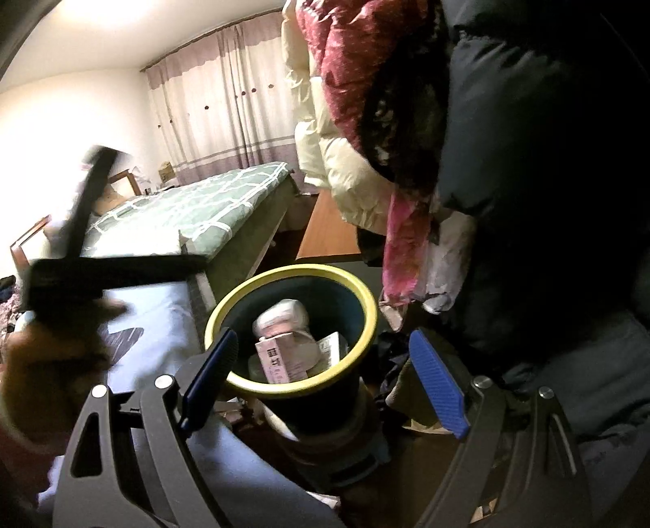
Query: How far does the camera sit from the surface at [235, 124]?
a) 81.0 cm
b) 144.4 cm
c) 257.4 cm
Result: c
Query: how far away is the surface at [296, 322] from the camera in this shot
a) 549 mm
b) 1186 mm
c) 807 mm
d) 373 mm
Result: d
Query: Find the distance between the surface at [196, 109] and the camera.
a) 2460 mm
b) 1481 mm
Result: a
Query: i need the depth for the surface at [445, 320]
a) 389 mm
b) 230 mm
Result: b
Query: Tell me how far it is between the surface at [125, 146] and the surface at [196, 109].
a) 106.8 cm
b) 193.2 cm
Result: a
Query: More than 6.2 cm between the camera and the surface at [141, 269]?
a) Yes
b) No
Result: a
